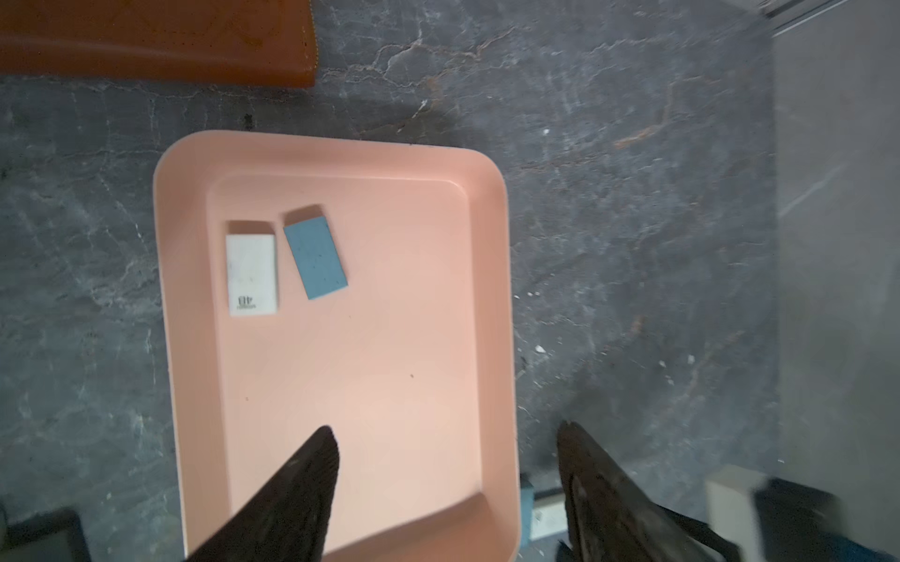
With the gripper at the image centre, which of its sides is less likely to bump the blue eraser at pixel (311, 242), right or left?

right

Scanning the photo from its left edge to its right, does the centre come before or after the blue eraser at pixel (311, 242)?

after

